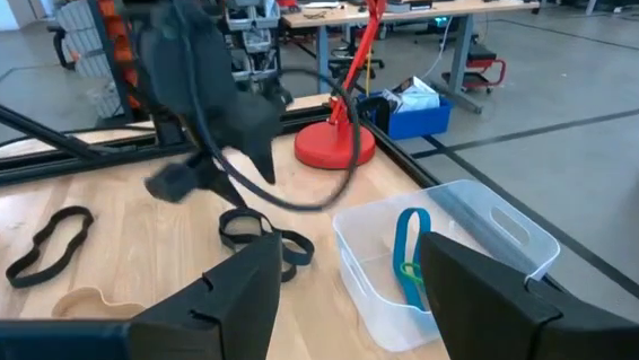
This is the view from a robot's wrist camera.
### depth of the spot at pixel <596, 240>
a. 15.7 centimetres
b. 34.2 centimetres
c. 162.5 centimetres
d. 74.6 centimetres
c.

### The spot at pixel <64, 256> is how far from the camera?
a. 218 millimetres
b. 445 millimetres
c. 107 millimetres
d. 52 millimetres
b.

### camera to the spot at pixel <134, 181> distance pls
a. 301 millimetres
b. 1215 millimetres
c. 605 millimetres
c.

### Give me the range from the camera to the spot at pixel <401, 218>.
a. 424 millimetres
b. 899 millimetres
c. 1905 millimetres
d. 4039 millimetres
a.

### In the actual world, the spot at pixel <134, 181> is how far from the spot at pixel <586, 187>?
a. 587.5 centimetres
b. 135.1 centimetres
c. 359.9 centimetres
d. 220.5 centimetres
d.

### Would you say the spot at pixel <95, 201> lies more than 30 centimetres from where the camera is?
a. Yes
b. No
a.

